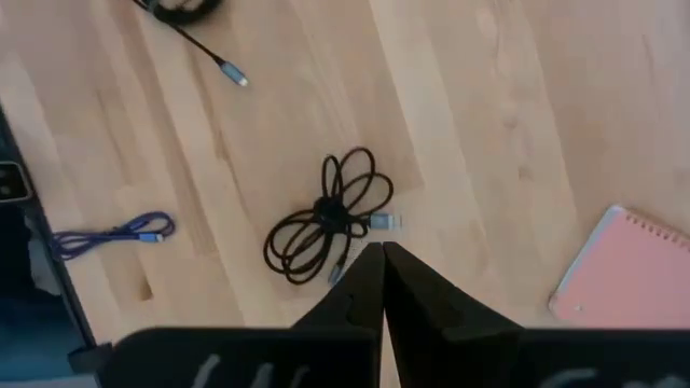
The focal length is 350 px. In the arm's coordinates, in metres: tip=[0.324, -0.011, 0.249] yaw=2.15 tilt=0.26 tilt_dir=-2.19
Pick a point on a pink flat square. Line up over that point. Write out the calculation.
Pink flat square: at (619, 268)
Where the gripper would land: (380, 184)
Offset right in the image ≈ 0.239 m
Offset up in the image ≈ -0.080 m
Image right, in the arm's axes = (cos(yaw), sin(yaw)) = (cos(2.15), sin(2.15)) = (-0.547, 0.837)
Image up, in the arm's axes = (-sin(yaw), cos(yaw)) = (-0.837, -0.547)
Move = offset right × image right + offset up × image up = 0.239 × (-0.547, 0.837) + (-0.080) × (-0.837, -0.547) = (-0.064, 0.244) m
Target = tip + move = (0.324, -0.011) + (-0.064, 0.244) = (0.260, 0.233) m
Length of the move = √((-0.064)² + 0.244²) = 0.252 m
Lined up before the move (within 0.02 m)? 0.252 ≥ 0.02, so no
